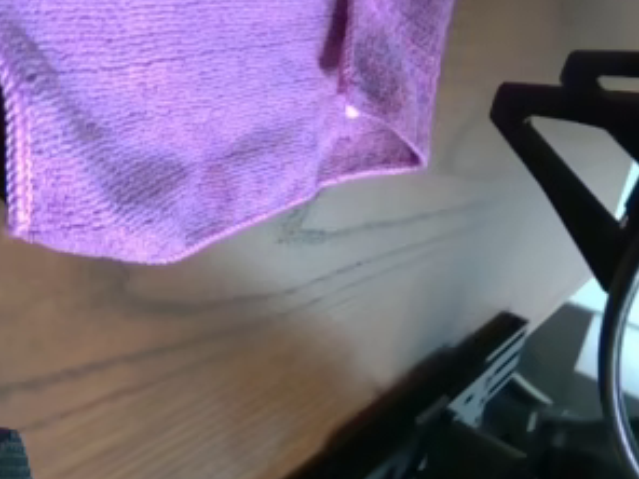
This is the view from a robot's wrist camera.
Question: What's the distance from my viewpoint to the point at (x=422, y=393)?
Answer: 498 mm

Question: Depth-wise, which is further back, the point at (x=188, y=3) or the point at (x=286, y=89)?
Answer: The point at (x=286, y=89)

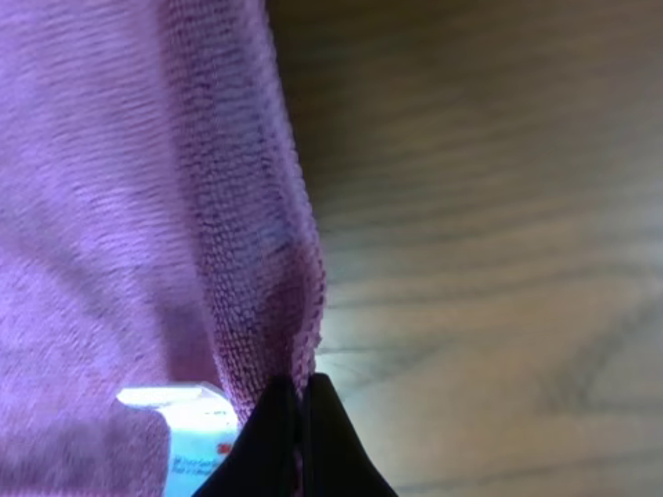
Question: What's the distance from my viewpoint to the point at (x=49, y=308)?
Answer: 116 mm

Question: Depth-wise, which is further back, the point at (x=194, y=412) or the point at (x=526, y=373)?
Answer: The point at (x=526, y=373)

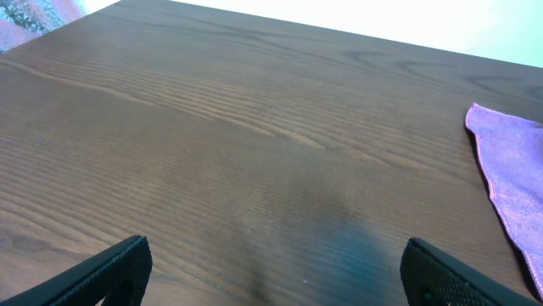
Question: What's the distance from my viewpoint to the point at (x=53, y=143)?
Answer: 301 mm

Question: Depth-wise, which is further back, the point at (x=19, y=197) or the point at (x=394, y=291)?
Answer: The point at (x=19, y=197)

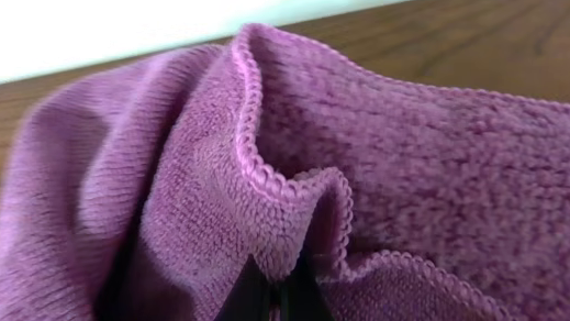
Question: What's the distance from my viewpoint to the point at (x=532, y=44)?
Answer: 231 mm

